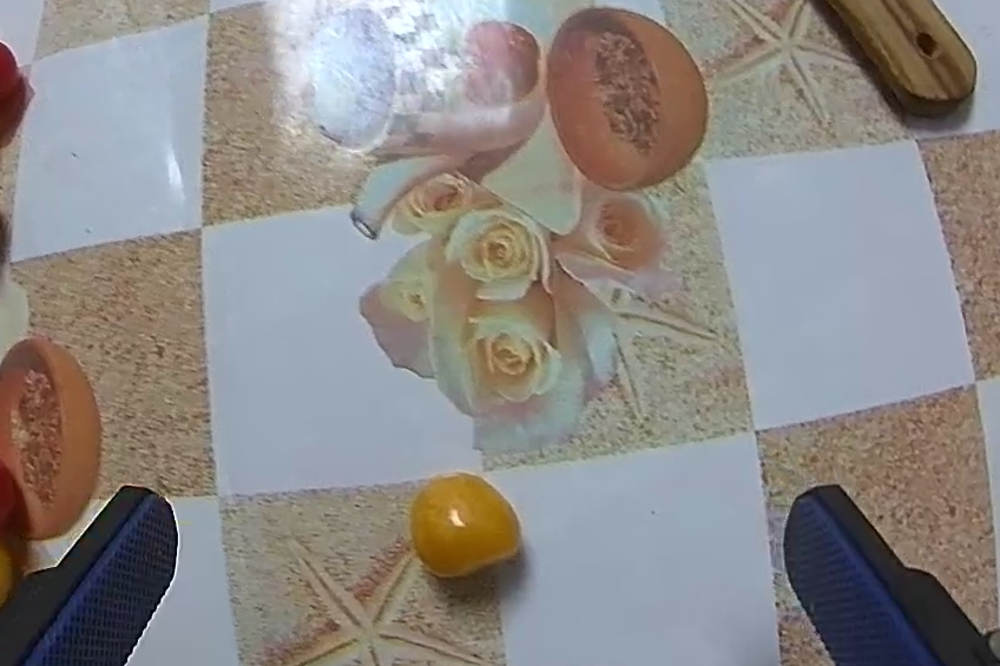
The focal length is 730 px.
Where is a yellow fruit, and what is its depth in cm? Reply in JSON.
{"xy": [466, 527], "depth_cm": 14.0}
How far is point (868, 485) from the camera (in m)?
0.151
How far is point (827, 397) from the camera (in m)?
0.157
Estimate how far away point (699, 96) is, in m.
0.177
